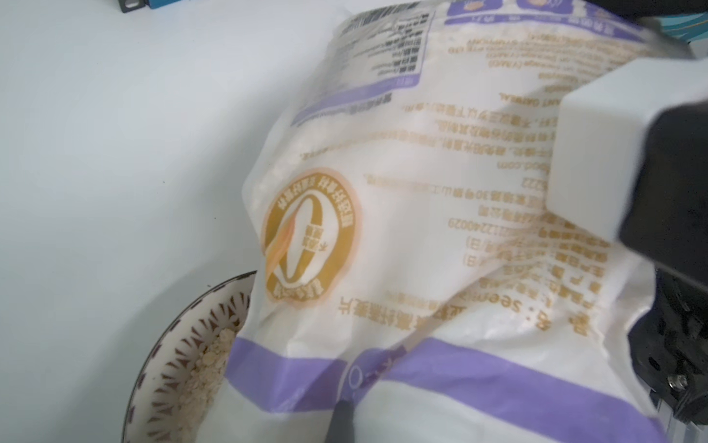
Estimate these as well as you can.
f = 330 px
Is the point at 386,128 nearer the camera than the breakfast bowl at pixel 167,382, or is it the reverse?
The point at 386,128.
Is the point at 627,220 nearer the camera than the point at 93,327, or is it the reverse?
The point at 627,220.
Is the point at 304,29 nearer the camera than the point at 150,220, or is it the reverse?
The point at 150,220.
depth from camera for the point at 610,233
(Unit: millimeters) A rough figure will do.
78 millimeters.
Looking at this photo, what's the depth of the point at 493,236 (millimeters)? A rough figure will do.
95 millimeters.
